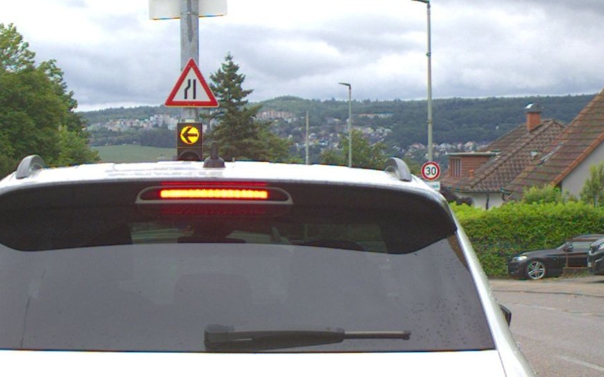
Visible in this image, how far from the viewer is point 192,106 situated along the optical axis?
3520cm

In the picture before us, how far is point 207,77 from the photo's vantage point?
3537 cm

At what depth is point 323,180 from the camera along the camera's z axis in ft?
19.8

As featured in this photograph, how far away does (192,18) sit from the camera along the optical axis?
35.6 m

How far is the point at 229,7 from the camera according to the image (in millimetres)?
35751

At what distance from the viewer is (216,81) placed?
35.4 metres
